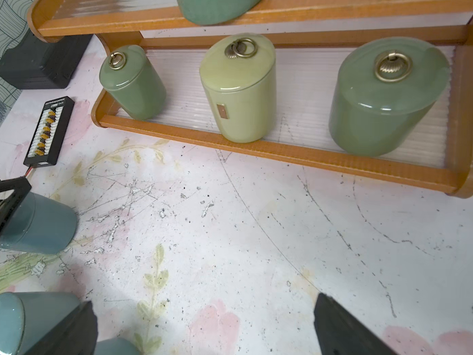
After the wrist spins the camera half a turn around its viewing axis, where would the sage green canister at (395,73) be relative to the light blue tea canister at (18,317): right or left?
Answer:
left
If the photo were a map with north at the top, would the sage green canister at (395,73) be north of the light blue tea canister at (18,317)?
Answer:
yes
Within the frame, could more equal-width items be lined up side by side to the left of the light blue tea canister at (18,317) than to its right?
Answer:
no
If x were measured leftward from the right edge, which of the sage green canister at (395,73) and the image centre would have the higher x, the object or the centre?
Answer:
the centre
